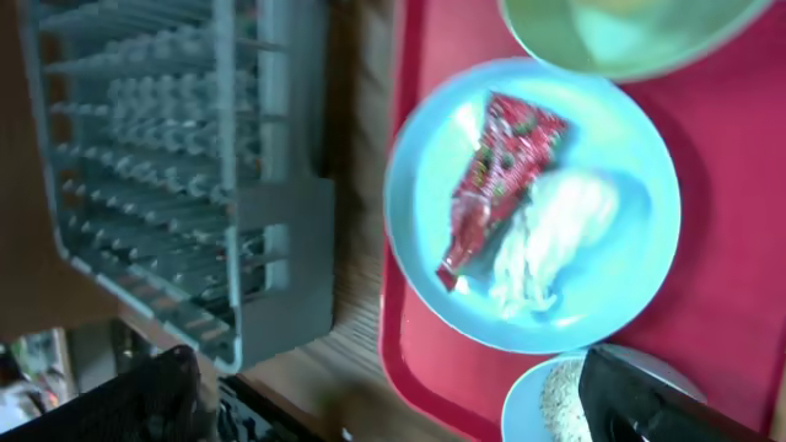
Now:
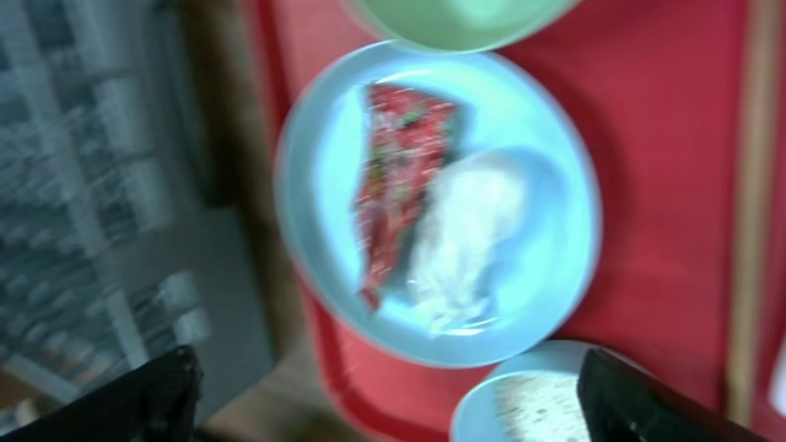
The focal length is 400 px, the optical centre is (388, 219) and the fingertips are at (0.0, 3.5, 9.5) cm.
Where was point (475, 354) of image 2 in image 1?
[533, 343]
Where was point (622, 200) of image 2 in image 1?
[704, 233]
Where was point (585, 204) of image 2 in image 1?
[666, 227]
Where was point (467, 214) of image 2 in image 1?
[561, 213]
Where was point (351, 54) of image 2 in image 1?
[485, 64]
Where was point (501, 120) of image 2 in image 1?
[604, 144]
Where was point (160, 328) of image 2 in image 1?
[256, 265]
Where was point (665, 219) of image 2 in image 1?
[741, 254]
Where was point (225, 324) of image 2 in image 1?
[301, 280]
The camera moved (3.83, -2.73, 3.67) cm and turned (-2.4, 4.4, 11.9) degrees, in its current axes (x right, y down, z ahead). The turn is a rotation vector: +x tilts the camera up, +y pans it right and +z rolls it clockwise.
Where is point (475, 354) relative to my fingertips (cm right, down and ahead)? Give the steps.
In image 1: (533, 343)
Lens distortion: small
Corrected for the turn = (533, 343) rotated by (2.4, -4.4, -11.9) degrees = (518, 294)
Shift in y = 294 - 354 = -60 px
Pixels from centre = 294 - 219 = 75 px
Depth = (focal length * move down - pixels from centre * move ahead) / shift = (400 * (-2.73) - 75 * 3.67) / (-60) = (-1092 - 275.25) / (-60) = -1367.25 / (-60) = 22.8 cm
Right of the camera = (x - centre x) * depth / focal length = (475 - 388) * 22.8 / 400 = 5.0 cm
Down from the camera = (y - centre y) * depth / focal length = (354 - 219) * 22.8 / 400 = 7.7 cm
Offset = (right, down, depth) - fingertips = (5.0, 7.7, 22.8) - (0.0, 3.5, 9.5) = (5.0, 4.2, 13.3) cm
Would the fingertips close on that exact spot? no
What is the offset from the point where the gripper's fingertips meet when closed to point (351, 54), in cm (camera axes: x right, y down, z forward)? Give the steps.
In image 1: (485, 64)
Lens distortion: small
Corrected for the turn = (485, 64) rotated by (2.4, -4.4, -11.9) degrees = (419, 33)
Shift in x = 419 - 351 = 68 px
Pixels from centre = 419 - 388 = 31 px
Depth = (focal length * move right - pixels from centre * move ahead) / shift = (400 * 3.83 - 31 * 3.67) / 68 = (1532 - 113.77) / 68 = 1418.23 / 68 = 20.9 cm
Right of the camera = (x - centre x) * depth / focal length = (351 - 388) * 20.9 / 400 = -1.9 cm
Down from the camera = (y - centre y) * depth / focal length = (54 - 219) * 20.9 / 400 = -8.6 cm
Offset = (right, down, depth) - fingertips = (-1.9, -8.6, 20.9) - (0.0, 3.5, 9.5) = (-1.9, -12.1, 11.4) cm
Would the fingertips close on that exact spot? no
